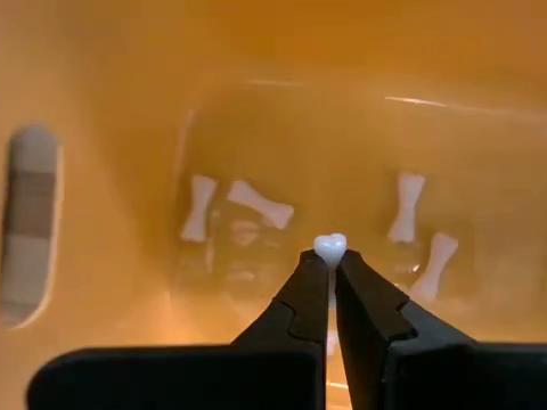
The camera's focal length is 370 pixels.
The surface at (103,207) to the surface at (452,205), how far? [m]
0.117 meters

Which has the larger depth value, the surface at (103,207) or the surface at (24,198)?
The surface at (24,198)

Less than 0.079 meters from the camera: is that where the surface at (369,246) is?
Nope

